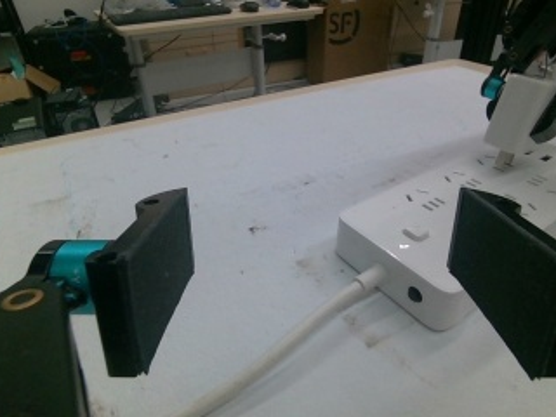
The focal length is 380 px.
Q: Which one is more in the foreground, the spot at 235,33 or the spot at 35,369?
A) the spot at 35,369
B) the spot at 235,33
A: A) the spot at 35,369
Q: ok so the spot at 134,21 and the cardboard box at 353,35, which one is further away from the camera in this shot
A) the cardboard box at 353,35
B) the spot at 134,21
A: A) the cardboard box at 353,35
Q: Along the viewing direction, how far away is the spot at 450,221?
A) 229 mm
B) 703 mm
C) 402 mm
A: A) 229 mm
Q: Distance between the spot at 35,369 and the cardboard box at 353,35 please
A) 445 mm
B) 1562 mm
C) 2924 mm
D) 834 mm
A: C) 2924 mm
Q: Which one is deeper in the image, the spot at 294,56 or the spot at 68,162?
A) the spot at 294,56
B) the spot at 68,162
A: A) the spot at 294,56
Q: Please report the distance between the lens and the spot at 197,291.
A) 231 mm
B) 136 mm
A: A) 231 mm
